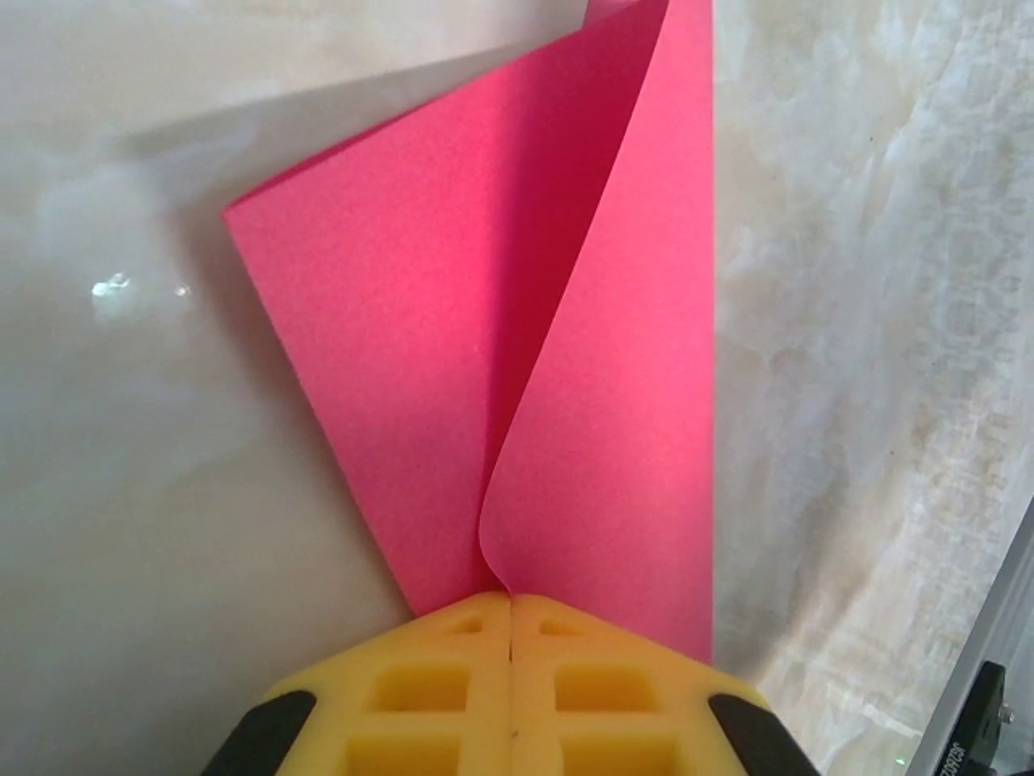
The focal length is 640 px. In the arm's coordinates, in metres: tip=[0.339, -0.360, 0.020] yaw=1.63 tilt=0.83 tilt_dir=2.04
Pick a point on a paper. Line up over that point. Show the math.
Paper: at (487, 372)
Going straight down, the gripper lands at: (503, 621)
Offset right in the image ~ -0.006 m
Offset up in the image ~ 0.038 m
Image right, in the arm's axes = (cos(yaw), sin(yaw)) = (cos(1.63), sin(1.63)) = (-0.059, 0.998)
Image up, in the arm's axes = (-sin(yaw), cos(yaw)) = (-0.998, -0.059)
Move = offset right * image right + offset up * image up = -0.006 * (-0.059, 0.998) + 0.038 * (-0.998, -0.059) = (-0.038, -0.008) m
Target = tip + move = (0.339, -0.360) + (-0.038, -0.008) = (0.301, -0.368) m
Length of the move = sqrt((-0.038)**2 + (-0.008)**2) = 0.039 m
Lined up before the move (within 0.02 m)? 0.039 >= 0.02, so no
